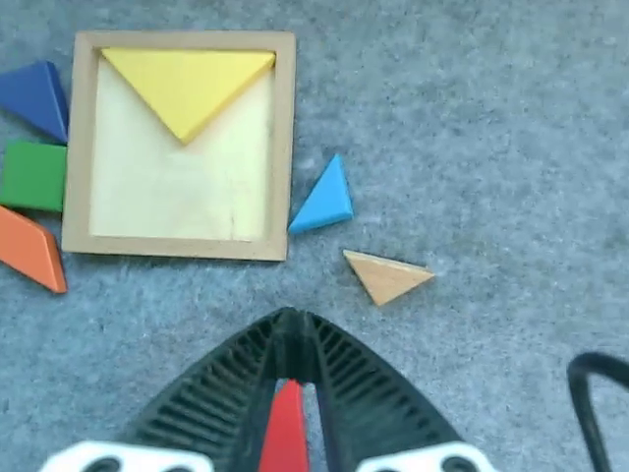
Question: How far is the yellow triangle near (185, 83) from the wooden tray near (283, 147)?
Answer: In the real scene, the yellow triangle near (185, 83) and the wooden tray are separated by 0.06 m, point to point.

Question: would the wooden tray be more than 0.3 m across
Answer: No.

